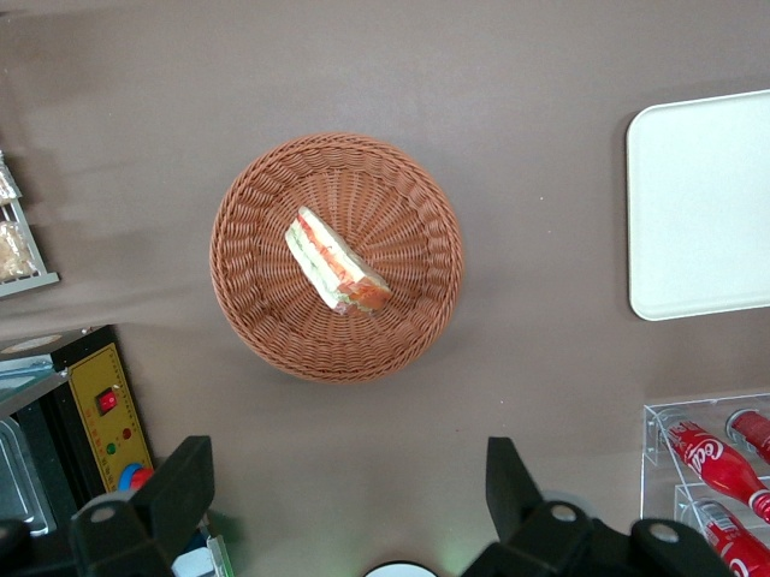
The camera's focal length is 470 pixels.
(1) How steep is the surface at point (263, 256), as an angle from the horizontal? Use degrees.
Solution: 13
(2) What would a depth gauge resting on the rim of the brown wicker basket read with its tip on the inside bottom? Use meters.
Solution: 0.04
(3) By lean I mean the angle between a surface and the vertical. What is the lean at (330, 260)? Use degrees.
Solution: 43
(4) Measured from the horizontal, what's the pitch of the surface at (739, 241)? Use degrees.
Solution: 0
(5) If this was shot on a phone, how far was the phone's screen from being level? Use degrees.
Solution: 12
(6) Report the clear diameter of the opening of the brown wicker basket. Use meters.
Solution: 0.27
